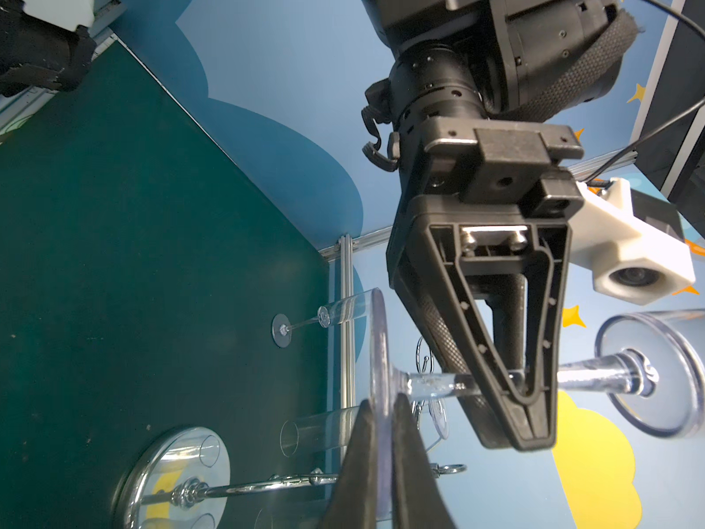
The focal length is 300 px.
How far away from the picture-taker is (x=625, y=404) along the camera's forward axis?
12.1 cm

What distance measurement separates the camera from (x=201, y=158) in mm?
602

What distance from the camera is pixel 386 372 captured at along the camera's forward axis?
0.330 feet

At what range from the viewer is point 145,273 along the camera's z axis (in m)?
0.450

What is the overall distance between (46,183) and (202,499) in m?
0.403

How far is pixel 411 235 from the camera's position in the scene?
0.133 metres

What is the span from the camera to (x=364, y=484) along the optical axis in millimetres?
66

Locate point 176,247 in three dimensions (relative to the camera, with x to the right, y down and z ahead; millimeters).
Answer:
(-280, -28, 506)

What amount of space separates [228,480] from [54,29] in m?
0.535

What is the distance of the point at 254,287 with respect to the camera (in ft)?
2.135

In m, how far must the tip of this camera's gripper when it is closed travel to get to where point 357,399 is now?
0.743

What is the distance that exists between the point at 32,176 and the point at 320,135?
1.621 ft

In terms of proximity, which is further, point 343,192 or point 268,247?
point 343,192

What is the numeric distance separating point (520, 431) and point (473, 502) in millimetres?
628

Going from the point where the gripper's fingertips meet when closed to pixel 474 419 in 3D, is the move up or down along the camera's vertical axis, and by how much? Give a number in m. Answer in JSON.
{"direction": "down", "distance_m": 0.018}

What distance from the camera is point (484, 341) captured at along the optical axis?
4.68 inches

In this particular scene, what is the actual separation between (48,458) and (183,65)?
60.5 centimetres

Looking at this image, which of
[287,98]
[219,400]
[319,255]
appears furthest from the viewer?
[319,255]

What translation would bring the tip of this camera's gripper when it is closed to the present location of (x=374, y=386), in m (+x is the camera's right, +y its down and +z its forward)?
(0.000, -0.007, 0.000)

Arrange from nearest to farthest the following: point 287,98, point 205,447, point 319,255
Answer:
point 205,447 → point 287,98 → point 319,255

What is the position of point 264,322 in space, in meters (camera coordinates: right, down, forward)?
(-0.181, 0.111, 0.657)

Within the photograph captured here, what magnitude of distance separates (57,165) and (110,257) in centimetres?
11.6

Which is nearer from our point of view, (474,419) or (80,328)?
(474,419)

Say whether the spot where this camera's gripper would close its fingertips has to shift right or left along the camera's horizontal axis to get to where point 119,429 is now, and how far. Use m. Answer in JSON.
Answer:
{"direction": "left", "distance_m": 0.273}

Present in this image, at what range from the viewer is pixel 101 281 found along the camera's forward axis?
400 mm

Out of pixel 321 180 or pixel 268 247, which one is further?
pixel 321 180

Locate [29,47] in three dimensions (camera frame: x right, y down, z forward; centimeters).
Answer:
(-27.3, -17.3, 26.5)
